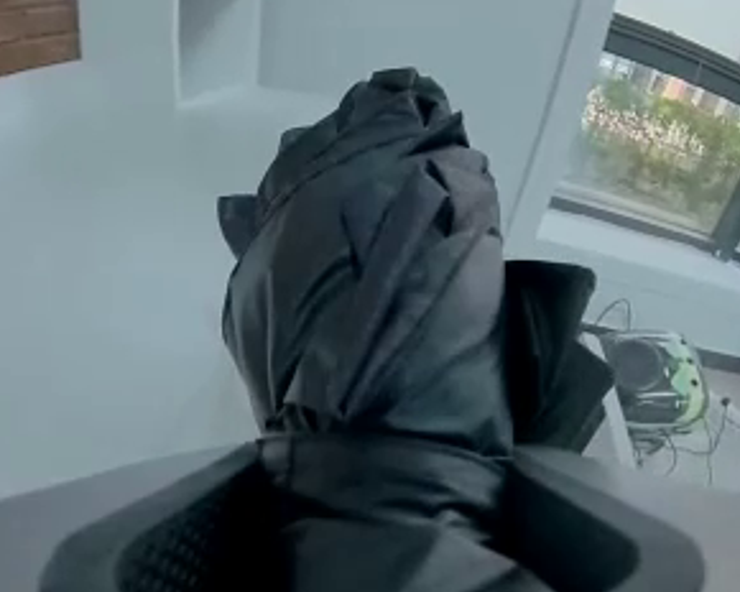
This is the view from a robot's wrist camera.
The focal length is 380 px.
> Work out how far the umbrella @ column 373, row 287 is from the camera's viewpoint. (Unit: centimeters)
I'd say 9.4 centimeters.
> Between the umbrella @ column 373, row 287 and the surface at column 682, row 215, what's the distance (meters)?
That's roughly 1.922 meters.
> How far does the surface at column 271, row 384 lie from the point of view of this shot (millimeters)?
About 101 millimeters.
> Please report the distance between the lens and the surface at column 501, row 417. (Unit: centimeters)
Maybe 9.6 centimeters.
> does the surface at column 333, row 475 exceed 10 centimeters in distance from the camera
no
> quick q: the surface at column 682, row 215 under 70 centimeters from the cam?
no
